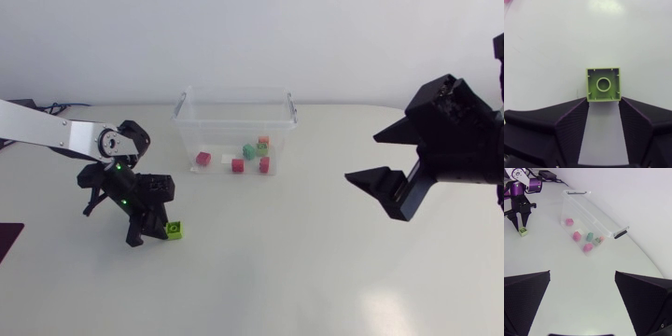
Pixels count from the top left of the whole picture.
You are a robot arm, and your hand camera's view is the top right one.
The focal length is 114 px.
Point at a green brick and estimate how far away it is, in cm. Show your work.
Pixel: (604, 85)
Endpoints: (587, 84), (619, 84)
Size in pixels = 619 − 587 = 32 px
True size ≈ 3.1 cm
Distance = focal length × true size ÷ size in pixels = 114 × 3.1 ÷ 32 = 11.0 cm
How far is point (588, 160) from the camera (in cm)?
11.4
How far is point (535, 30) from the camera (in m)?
0.129
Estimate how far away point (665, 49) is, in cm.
13.2
